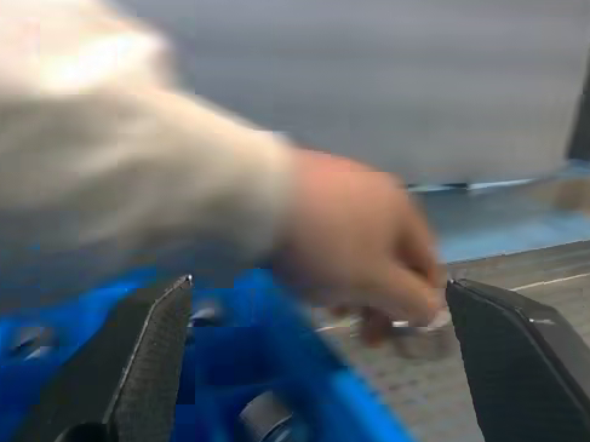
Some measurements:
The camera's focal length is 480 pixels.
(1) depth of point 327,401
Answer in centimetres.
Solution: That's 22.0 centimetres.
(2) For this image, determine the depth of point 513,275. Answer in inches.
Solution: I'd estimate 17.3 inches.
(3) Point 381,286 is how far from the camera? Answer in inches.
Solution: 8.1 inches from the camera.
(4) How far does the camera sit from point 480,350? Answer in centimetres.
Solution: Maybe 9.2 centimetres.
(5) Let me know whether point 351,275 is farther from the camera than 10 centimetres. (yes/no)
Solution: Yes
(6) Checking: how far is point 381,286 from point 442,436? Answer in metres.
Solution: Roughly 0.115 metres.
